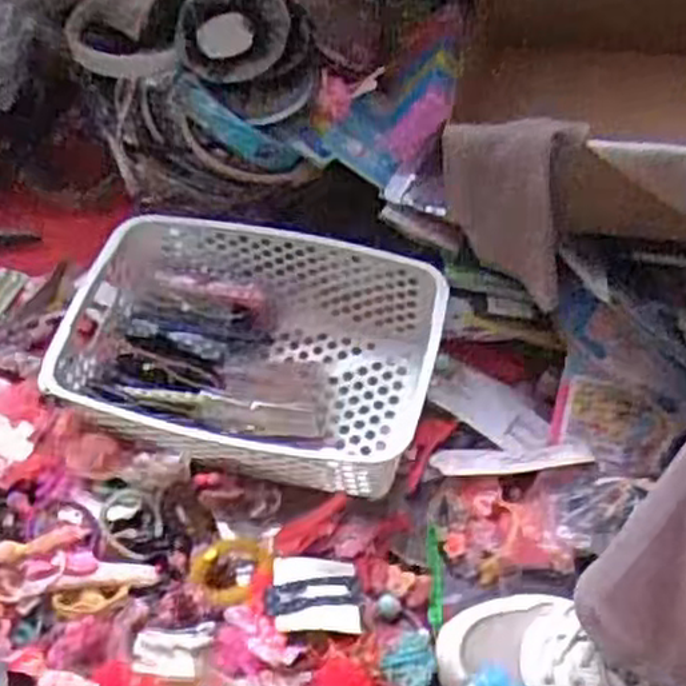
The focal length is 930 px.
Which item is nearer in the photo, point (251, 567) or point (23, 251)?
point (251, 567)

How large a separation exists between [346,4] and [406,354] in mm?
341

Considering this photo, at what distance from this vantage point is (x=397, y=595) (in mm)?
710

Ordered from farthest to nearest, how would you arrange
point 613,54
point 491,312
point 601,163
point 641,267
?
point 613,54 → point 491,312 → point 641,267 → point 601,163

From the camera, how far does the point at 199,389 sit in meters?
0.78

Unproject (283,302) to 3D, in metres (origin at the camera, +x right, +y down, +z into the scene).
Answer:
(-0.054, -0.037, 0.853)

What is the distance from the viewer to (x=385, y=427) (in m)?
0.80

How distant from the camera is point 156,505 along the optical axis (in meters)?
0.75

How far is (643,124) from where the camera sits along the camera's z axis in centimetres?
104.9

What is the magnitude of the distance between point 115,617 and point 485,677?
26.1cm

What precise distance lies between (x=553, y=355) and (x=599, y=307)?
0.283 ft

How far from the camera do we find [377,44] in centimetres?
89.0

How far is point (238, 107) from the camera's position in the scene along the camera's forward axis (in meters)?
0.79

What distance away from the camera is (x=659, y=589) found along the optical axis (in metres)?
0.53

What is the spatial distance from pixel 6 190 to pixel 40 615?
476mm

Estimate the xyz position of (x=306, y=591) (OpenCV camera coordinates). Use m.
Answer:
(-0.027, 0.185, 0.700)

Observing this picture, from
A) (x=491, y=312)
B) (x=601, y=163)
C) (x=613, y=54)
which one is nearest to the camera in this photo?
(x=601, y=163)

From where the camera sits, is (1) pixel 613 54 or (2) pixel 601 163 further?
(1) pixel 613 54

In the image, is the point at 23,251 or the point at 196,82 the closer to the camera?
the point at 196,82

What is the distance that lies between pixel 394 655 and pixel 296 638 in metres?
0.07

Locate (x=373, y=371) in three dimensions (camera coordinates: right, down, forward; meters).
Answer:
(0.027, 0.025, 0.827)

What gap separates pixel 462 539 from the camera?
2.422ft

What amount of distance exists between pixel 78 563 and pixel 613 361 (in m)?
0.45
